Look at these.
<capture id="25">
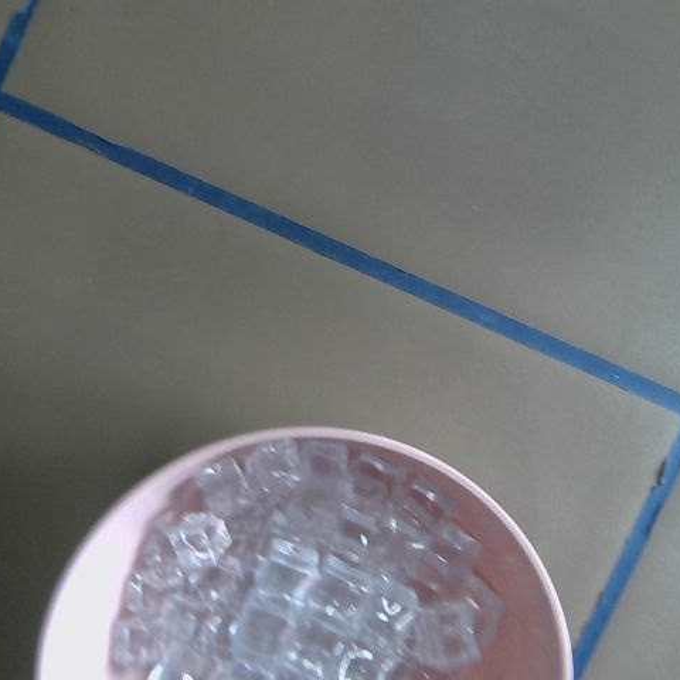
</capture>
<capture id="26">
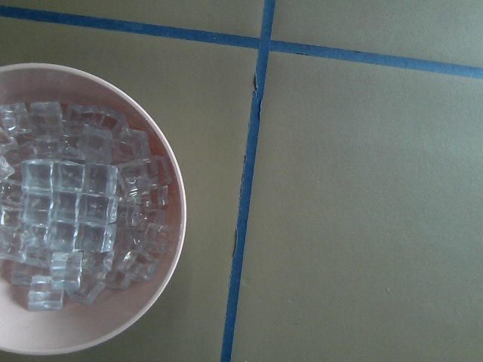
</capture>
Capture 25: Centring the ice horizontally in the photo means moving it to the right.
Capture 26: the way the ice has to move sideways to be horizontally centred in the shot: right.
